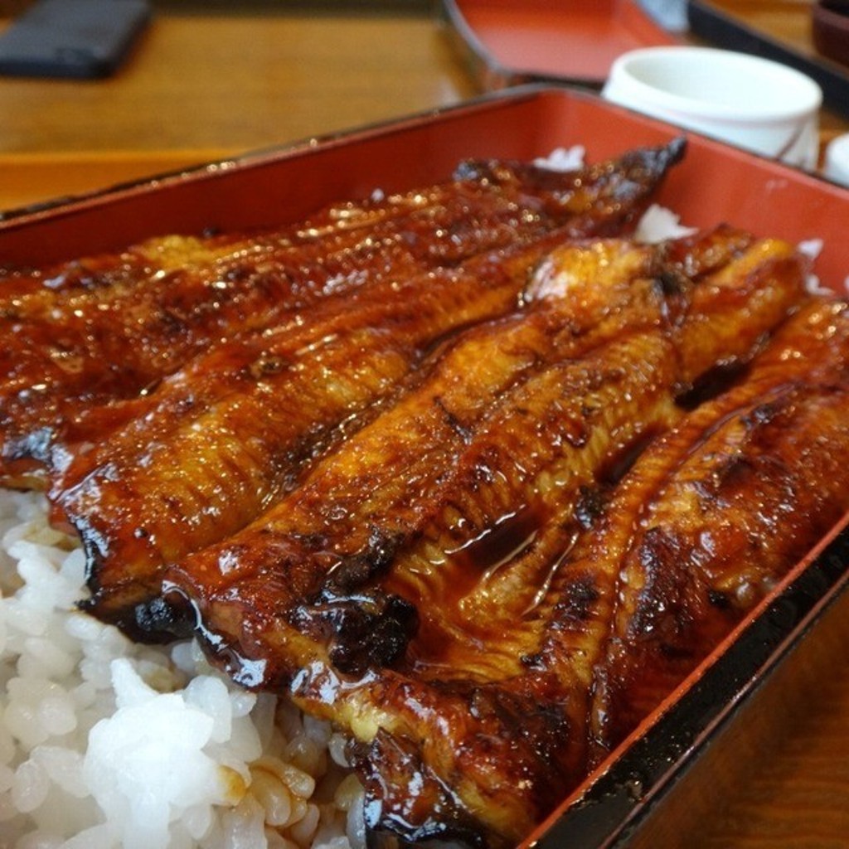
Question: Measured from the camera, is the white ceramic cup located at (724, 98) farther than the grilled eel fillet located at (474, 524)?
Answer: yep

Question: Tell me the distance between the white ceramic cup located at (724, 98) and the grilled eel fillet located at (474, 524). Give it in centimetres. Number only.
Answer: 24.3

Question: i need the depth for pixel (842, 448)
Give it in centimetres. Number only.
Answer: 28.1

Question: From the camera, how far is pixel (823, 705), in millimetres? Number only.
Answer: 266

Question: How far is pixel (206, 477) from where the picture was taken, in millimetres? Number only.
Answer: 265

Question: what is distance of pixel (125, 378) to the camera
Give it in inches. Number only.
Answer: 11.6

